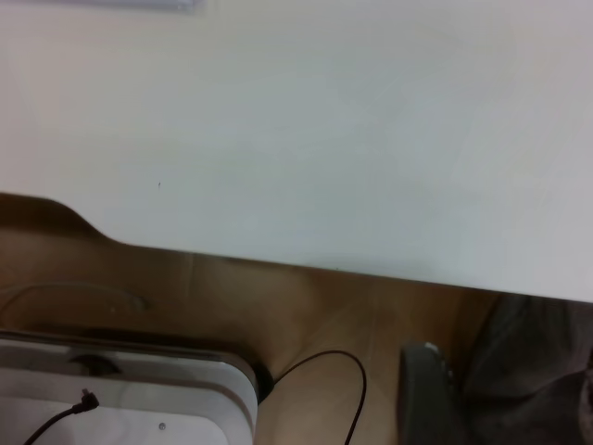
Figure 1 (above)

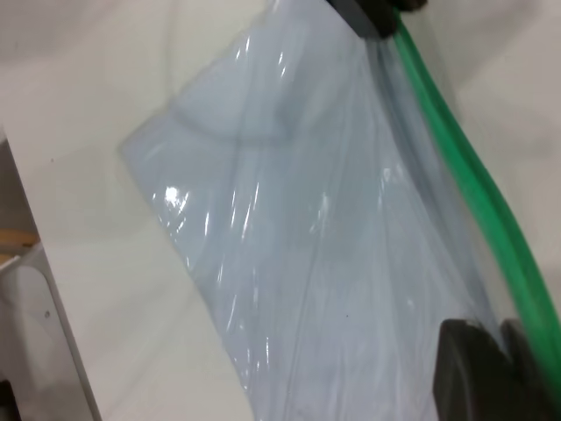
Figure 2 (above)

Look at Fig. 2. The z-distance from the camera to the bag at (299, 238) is 13.1 inches.
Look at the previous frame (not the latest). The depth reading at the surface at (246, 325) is 31.7 inches.
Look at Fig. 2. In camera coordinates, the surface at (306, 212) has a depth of 13.1 inches.
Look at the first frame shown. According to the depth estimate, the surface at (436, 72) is 16.5 inches from the camera.
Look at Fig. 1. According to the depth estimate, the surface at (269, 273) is 31.6 inches from the camera.
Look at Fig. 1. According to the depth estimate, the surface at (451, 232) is 16.5 inches from the camera.
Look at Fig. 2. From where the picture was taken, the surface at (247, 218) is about 13.9 inches away.
